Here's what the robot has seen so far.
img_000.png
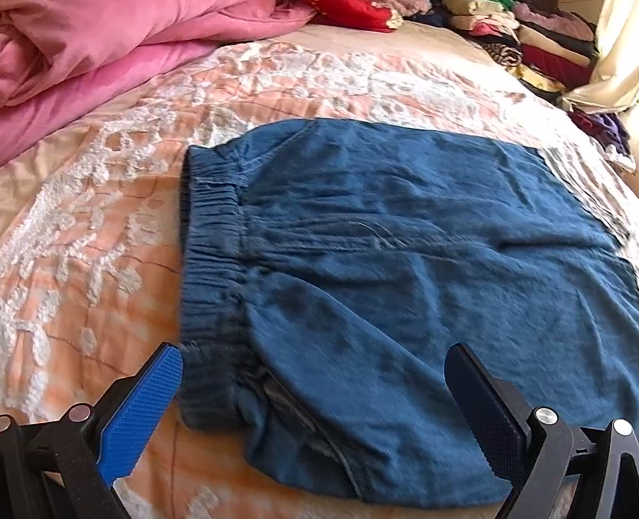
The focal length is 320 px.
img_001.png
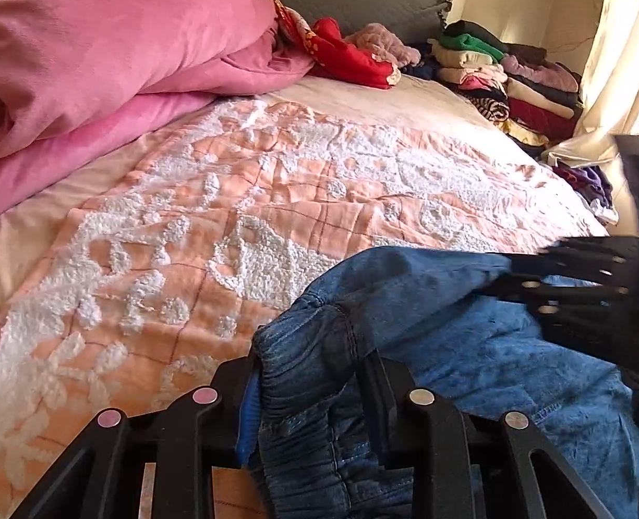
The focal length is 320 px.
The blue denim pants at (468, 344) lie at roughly 195 mm from the camera.
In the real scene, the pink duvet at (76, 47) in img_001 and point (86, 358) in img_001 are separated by 236 mm, point to point.
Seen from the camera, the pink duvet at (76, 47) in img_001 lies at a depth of 157 mm.
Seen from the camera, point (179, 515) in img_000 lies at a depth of 121 mm.
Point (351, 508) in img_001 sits 114 mm from the camera.
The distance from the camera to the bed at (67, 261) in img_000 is 182 mm.
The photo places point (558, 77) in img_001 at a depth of 1265 mm.
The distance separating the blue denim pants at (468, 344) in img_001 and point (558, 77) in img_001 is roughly 2035 mm.
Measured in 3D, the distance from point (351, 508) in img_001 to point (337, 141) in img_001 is 420 mm.
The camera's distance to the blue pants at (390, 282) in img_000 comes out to 193 mm.
